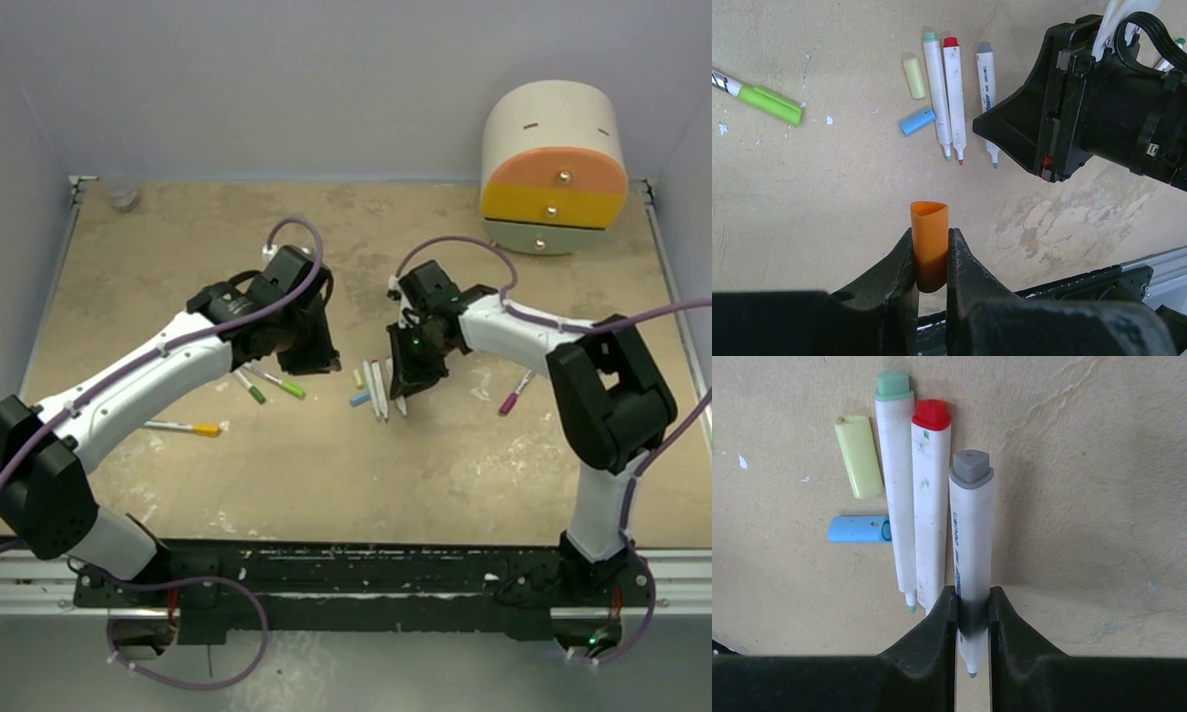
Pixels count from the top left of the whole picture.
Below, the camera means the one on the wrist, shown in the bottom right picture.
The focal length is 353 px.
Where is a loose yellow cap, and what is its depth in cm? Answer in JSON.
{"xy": [857, 456], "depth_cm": 12.9}
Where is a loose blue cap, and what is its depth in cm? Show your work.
Position in the image: (857, 529)
Endpoints: (859, 514), (859, 542)
Apparent size = 542 - 514 = 28 px
Actual size ~ 1.2 cm
Distance from the camera = focal length * actual size / apparent size = 353 * 1.2 / 28 = 15.1 cm
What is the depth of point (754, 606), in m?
0.26
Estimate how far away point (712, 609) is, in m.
0.29
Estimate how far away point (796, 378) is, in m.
0.13
